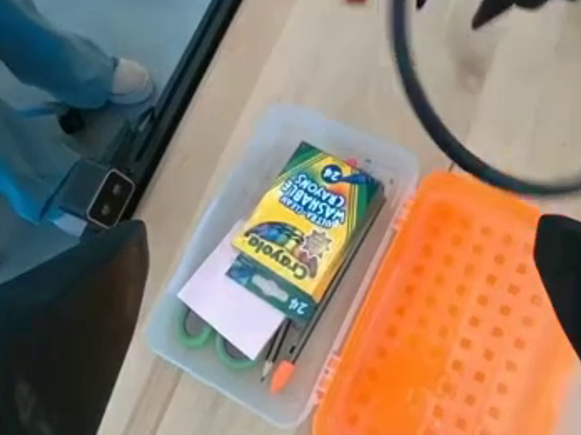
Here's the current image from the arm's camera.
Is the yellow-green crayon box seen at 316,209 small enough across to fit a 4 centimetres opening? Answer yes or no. No
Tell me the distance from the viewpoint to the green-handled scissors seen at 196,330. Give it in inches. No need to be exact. Approx. 16 inches
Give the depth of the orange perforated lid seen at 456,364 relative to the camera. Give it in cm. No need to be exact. Approx. 39 centimetres
